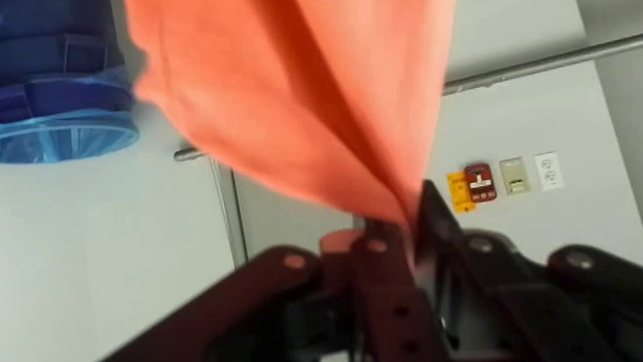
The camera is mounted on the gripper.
**Question:** Along the viewing direction, how far away is pixel <498, 251>? [m]
**Answer:** The depth is 0.13 m.

**Question:** In this picture, how far from the camera is pixel <62, 100>? [m]
**Answer:** Its depth is about 2.10 m.

**Question:** What's the camera depth reading for pixel <505, 17>? [m]
**Answer:** It's about 2.28 m away.

**Question:** So how far away from us is pixel <593, 56> in this picture? [m]
**Answer:** Pixel <593, 56> sits about 2.21 m away.

**Question:** Checking: how far is pixel <531, 85> from my camera right now? [m]
**Answer:** Pixel <531, 85> sits about 2.27 m away.

**Question:** What's the as-the-crow-flies distance from pixel <62, 100> to pixel <493, 16>? [m]
**Answer:** Roughly 1.66 m in a straight line.

**Question:** Pixel <493, 16>: less than 3 m from camera?
**Answer:** Yes

